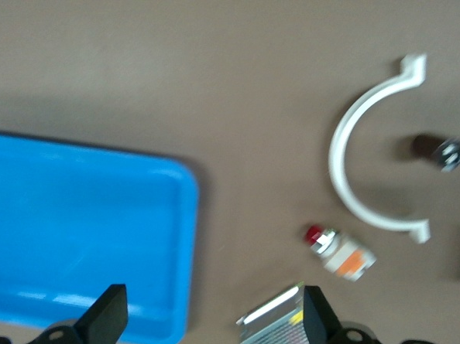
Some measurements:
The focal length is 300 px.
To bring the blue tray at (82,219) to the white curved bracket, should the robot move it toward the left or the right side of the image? Right.
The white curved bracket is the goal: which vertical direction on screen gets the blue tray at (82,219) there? Up.
